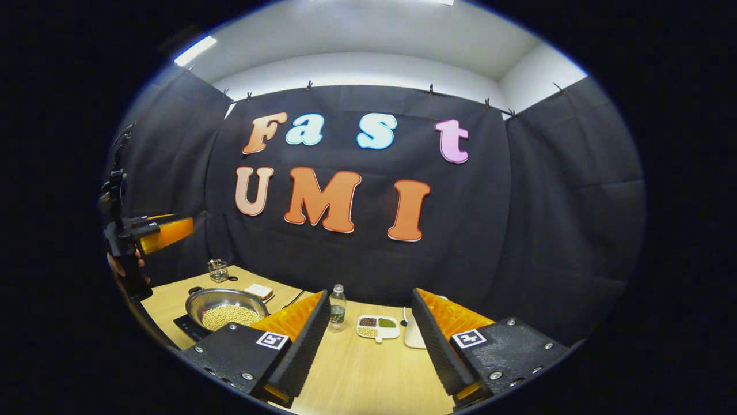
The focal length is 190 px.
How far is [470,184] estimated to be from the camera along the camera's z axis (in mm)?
612

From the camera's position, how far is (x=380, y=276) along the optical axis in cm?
69.2

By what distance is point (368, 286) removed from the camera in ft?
2.304

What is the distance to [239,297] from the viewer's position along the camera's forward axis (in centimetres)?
43.3

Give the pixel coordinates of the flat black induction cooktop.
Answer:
(190,328)

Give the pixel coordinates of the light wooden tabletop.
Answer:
(368, 375)

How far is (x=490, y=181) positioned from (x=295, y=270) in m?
0.875

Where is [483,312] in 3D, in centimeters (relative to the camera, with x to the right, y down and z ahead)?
(54.9, 45.0, 65.4)

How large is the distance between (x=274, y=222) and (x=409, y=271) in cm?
57.3

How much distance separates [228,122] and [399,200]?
40.94 inches

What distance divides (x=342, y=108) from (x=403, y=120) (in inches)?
9.90

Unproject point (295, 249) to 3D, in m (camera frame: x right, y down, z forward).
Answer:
(-0.272, 0.106, 0.715)

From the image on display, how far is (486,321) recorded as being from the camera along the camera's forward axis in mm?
75

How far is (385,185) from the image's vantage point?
64.5 centimetres

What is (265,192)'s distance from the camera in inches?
27.98

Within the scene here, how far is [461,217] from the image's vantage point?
629 mm
